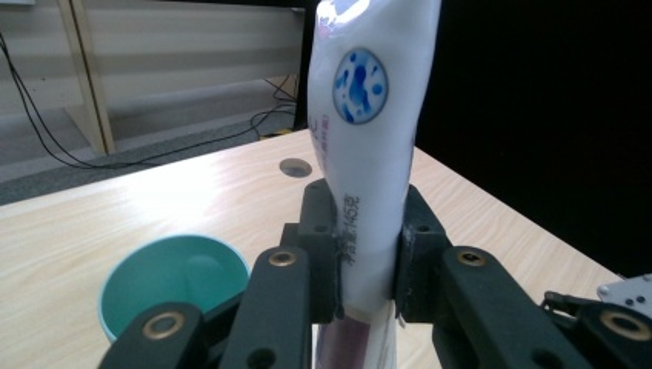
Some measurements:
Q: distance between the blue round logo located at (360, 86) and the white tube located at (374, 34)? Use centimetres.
About 1.0 cm
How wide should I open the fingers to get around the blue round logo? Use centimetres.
About 1.1 cm
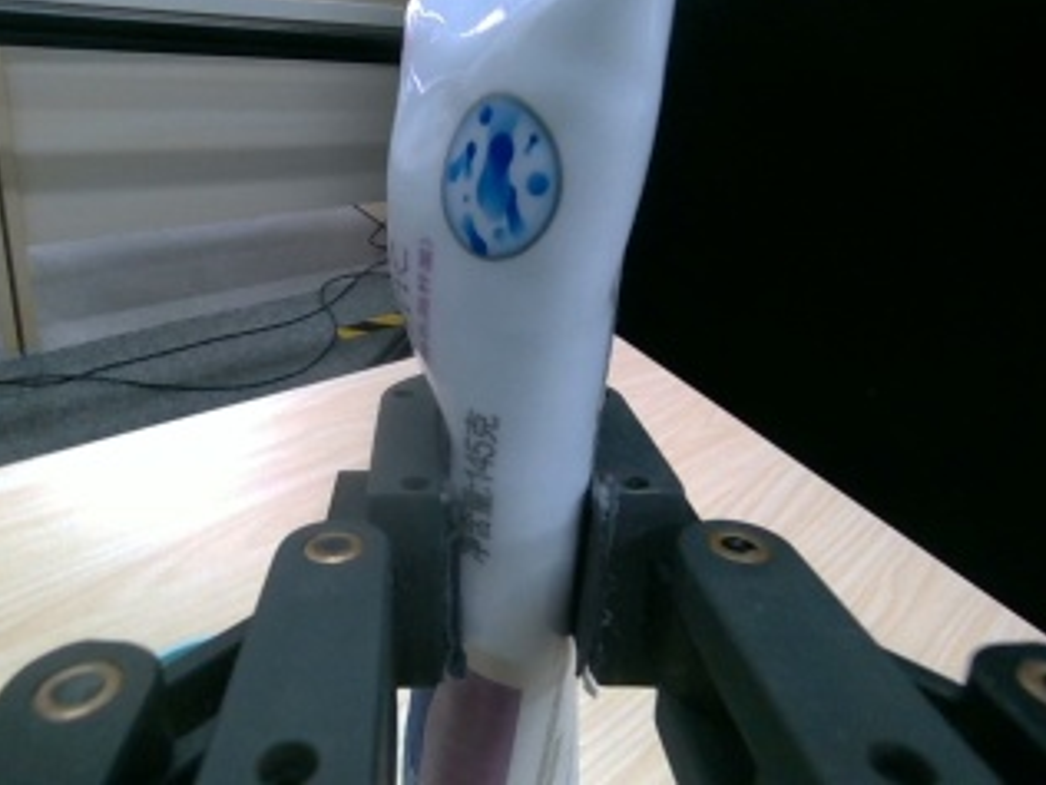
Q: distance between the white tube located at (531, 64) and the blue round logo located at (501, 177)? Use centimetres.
About 1.0 cm
